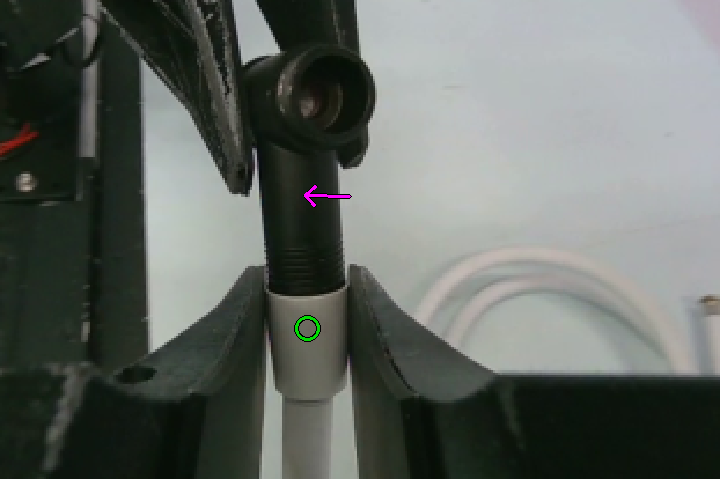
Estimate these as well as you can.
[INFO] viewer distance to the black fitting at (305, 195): 12.0 cm
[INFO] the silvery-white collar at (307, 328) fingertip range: 2.6 cm
